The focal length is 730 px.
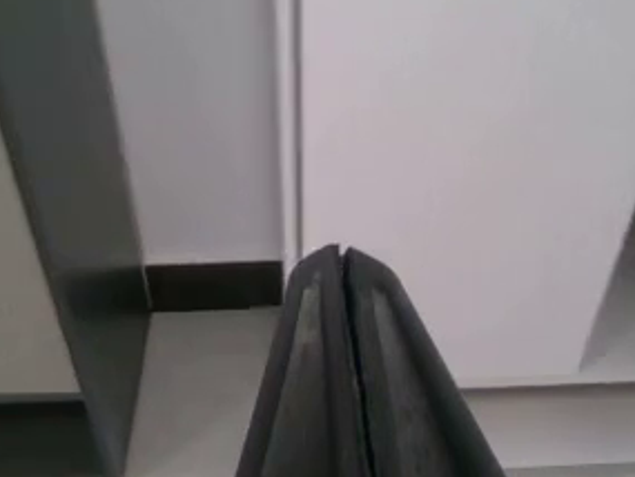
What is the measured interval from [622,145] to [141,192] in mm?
372

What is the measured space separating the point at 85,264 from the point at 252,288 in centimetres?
21.3

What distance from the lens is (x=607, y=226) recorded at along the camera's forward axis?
403 mm

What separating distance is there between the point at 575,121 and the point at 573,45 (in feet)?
0.127

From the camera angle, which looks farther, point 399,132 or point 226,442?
point 226,442

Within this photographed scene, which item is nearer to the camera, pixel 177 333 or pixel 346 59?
pixel 346 59

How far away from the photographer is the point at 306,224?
389mm

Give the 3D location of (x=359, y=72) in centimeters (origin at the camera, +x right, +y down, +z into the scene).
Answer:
(1.9, -7.5, 34.0)

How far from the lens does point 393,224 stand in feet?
1.283

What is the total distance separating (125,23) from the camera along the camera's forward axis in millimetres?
523

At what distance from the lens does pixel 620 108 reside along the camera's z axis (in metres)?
0.361

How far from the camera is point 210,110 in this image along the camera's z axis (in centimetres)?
56.3

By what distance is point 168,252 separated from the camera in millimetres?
630

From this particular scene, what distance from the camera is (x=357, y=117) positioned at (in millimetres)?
353

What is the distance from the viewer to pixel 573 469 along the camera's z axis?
0.541 m

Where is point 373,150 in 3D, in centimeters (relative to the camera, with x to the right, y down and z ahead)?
(2.7, -4.2, 36.4)

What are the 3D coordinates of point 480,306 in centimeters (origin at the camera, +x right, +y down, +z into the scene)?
(9.5, 4.0, 43.1)

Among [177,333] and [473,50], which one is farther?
[177,333]

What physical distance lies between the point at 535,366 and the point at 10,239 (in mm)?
324

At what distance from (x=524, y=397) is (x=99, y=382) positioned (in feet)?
1.044

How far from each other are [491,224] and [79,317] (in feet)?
0.806
